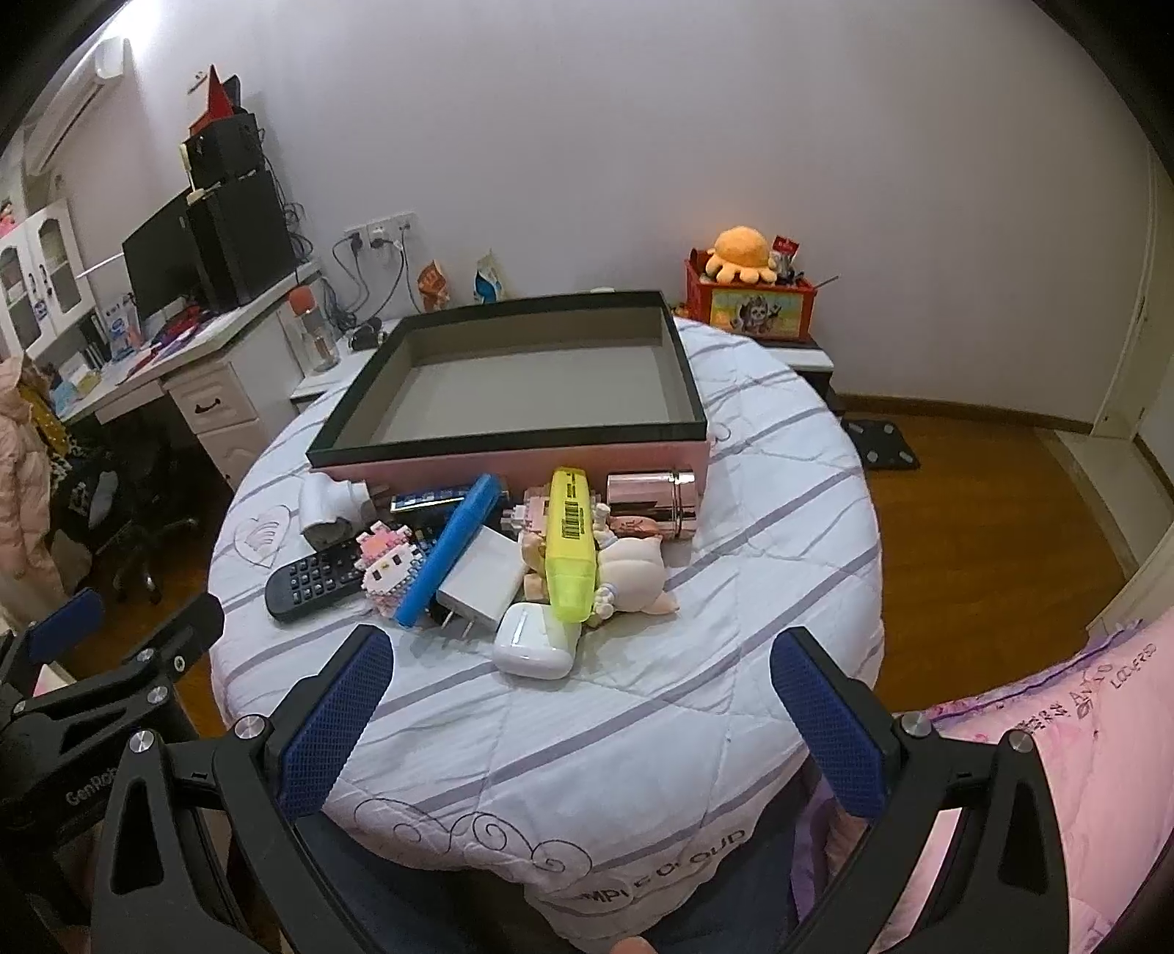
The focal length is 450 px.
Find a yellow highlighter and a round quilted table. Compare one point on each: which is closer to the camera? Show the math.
Yellow highlighter: at (567, 543), depth ≈ 23.5 cm
Round quilted table: at (624, 706), depth ≈ 20.6 cm
Compare the depths: 20.6 < 23.5
Closer to the camera: round quilted table
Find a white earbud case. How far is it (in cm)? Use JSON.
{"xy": [532, 641], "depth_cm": 22.0}
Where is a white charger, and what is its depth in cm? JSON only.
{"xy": [475, 578], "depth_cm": 24.4}
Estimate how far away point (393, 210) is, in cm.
104.6
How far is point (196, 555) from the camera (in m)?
1.292
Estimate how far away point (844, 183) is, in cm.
90.0
